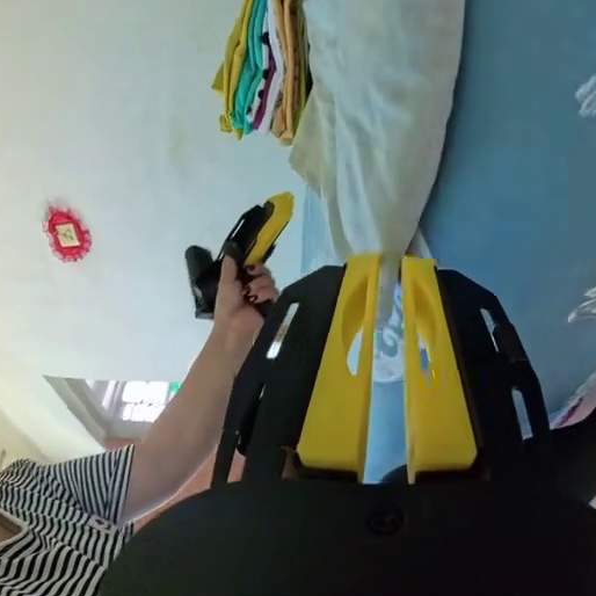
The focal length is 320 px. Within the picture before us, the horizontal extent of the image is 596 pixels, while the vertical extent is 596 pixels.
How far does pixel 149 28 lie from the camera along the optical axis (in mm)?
831

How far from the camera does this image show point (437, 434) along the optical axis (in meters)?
0.062

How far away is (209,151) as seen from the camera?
47.04 inches

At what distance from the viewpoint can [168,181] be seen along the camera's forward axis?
4.150 feet

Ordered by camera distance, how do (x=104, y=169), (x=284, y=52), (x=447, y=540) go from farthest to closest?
(x=104, y=169), (x=284, y=52), (x=447, y=540)

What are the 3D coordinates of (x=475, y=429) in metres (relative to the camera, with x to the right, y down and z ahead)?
(0.037, 0.030, 0.060)

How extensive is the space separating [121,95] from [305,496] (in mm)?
1367

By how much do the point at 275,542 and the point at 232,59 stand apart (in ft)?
2.726

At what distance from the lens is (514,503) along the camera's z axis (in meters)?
0.042

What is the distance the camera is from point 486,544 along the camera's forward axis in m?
0.038

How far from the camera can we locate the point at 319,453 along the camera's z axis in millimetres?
65

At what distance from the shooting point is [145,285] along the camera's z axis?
5.400ft

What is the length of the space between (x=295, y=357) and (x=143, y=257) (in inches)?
64.58

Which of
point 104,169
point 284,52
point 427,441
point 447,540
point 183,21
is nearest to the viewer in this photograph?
point 447,540

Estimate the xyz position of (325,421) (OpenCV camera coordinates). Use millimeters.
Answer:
(5, 27, 70)

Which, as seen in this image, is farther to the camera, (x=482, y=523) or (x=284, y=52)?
(x=284, y=52)

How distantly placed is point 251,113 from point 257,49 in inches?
5.88

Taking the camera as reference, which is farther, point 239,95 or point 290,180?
point 290,180

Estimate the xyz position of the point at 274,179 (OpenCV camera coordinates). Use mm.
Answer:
(-116, -499, 1341)

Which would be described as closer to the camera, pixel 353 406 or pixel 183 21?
pixel 353 406

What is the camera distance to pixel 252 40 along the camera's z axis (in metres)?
0.594
